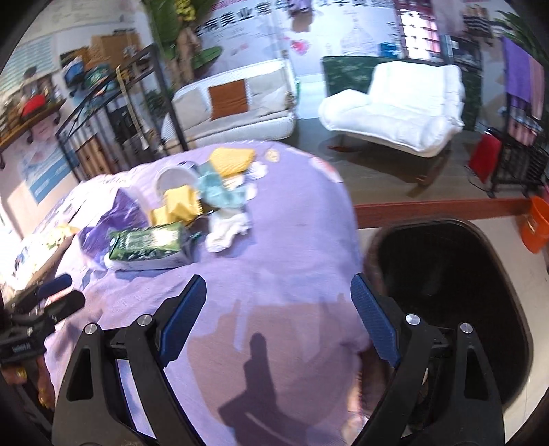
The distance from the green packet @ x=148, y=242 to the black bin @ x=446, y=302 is 19.4in.
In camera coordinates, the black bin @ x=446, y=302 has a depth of 11.0in.
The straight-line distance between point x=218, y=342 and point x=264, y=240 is 4.7in.
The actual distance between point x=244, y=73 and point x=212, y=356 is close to 76.9in.
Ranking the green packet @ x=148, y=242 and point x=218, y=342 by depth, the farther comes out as the green packet @ x=148, y=242.
